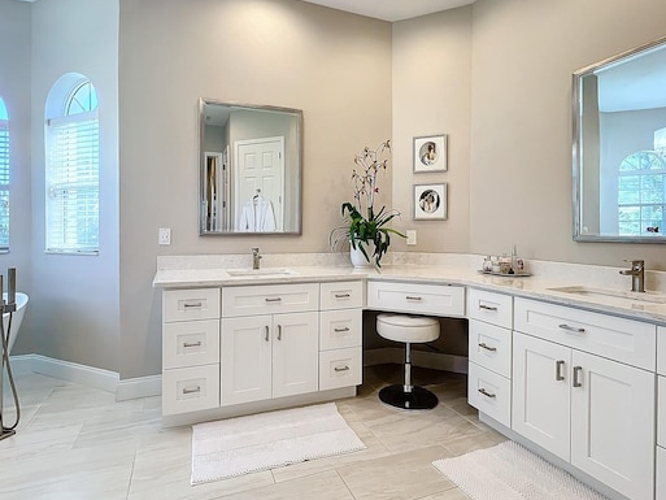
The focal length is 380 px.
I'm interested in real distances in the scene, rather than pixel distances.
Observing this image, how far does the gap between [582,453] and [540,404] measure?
0.82ft

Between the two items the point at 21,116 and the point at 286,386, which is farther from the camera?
the point at 21,116

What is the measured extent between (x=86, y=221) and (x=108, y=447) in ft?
5.58

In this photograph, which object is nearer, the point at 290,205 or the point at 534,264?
the point at 534,264

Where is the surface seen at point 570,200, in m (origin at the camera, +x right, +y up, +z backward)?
(1.44, 0.31, -2.37)

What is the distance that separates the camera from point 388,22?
3310 mm

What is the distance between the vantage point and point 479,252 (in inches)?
120

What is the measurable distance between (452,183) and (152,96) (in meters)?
2.40

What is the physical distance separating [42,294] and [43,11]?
7.57 ft

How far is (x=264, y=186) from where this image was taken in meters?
2.97

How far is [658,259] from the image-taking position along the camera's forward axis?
1.95m

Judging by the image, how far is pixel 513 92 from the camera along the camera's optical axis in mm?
2712

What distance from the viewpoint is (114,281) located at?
2.73m

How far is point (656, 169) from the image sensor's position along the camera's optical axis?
193 cm

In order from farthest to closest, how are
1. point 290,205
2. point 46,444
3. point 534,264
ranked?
point 290,205
point 534,264
point 46,444

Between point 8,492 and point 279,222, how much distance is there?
6.96 feet

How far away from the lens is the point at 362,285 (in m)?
2.70

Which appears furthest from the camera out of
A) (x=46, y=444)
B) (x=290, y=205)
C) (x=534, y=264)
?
(x=290, y=205)

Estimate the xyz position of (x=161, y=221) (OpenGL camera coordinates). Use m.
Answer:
(-1.25, 0.21, -2.74)

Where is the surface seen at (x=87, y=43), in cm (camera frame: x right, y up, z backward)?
(-186, 157, -278)

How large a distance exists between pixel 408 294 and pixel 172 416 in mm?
1646

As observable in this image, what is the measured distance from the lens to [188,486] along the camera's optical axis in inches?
71.1

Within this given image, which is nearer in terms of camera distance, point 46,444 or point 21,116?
point 46,444
